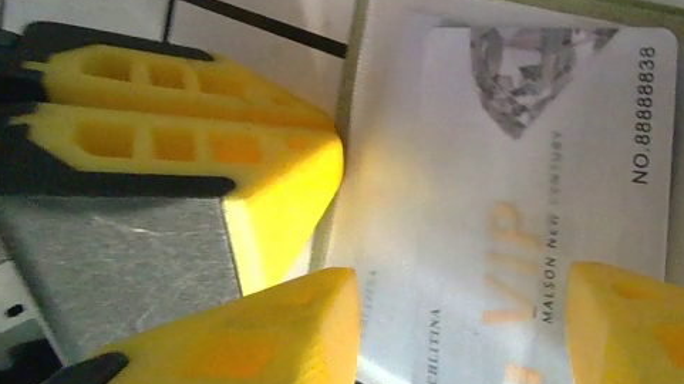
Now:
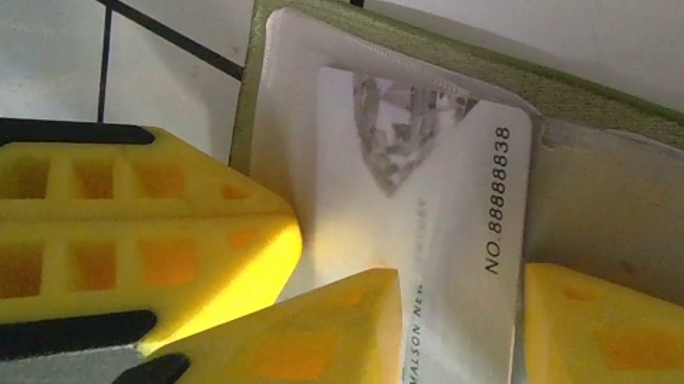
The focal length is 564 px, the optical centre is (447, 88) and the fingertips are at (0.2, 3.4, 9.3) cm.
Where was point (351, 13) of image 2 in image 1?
out of view
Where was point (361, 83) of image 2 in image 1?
[481, 35]
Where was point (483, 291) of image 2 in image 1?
[630, 202]
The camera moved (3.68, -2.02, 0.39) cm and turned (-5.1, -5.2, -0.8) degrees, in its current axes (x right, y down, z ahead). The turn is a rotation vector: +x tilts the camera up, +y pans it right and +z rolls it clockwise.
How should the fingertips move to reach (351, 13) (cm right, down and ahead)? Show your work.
Match in image 1: out of view, so can't triangulate
Depth by eye: about 11.9 cm
Right of the camera = (x - centre x) * depth / focal length = (351 - 447) * 11.9 / 564 = -2.0 cm
Down from the camera = (y - centre y) * depth / focal length = (13 - 88) * 11.9 / 564 = -1.6 cm
From the fingertips = (right, down, depth) - fingertips = (-2.0, -1.6, 11.9) - (0.2, 3.4, 9.3) = (-2.2, -5.0, 2.6) cm
Between the fingers? no
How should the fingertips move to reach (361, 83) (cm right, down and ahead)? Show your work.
Match in image 1: (481, 35)
Lens distortion: small
Corrected for the turn = (481, 35) rotated by (5.1, 5.2, 0.8) degrees = (535, -16)
Shift in x = 535 - 361 = 174 px
Pixels from centre = 535 - 447 = 88 px
Depth = (focal length * move right - pixels from centre * move ahead) / shift = (564 * 3.68 - 88 * 0.39) / 174 = (2075.52 - 34.32) / 174 = 2041.2 / 174 = 11.7 cm
Right of the camera = (x - centre x) * depth / focal length = (361 - 447) * 11.7 / 564 = -1.8 cm
Down from the camera = (y - centre y) * depth / focal length = (83 - 88) * 11.7 / 564 = -0.1 cm
From the fingertips = (right, down, depth) - fingertips = (-1.8, -0.1, 11.7) - (0.2, 3.4, 9.3) = (-2.0, -3.5, 2.4) cm
Between the fingers? no
